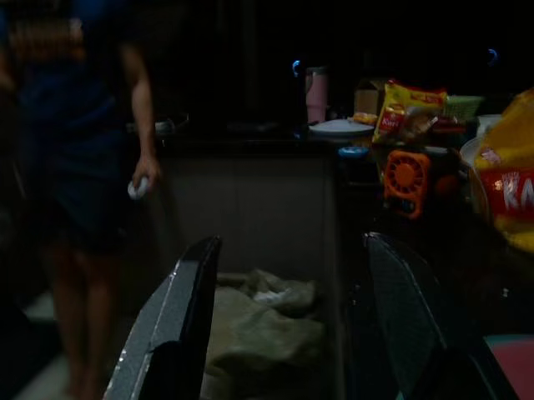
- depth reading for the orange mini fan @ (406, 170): 42.7 centimeters
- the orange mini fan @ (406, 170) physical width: 5.9 centimeters
